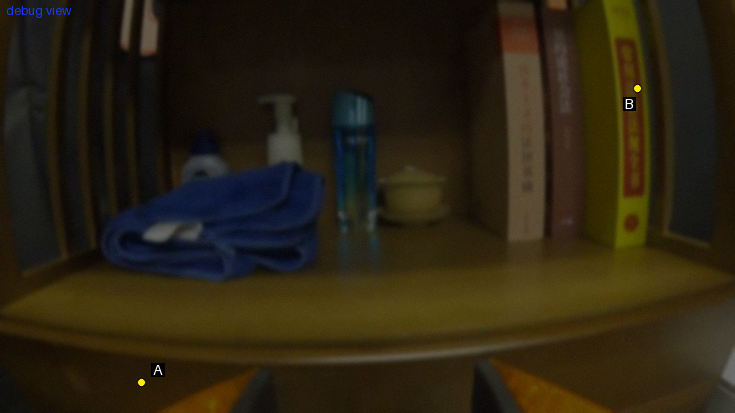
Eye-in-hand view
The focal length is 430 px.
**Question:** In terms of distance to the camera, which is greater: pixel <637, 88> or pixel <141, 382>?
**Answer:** pixel <637, 88>

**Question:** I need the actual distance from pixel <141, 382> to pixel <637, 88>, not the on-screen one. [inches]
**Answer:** 18.7 inches

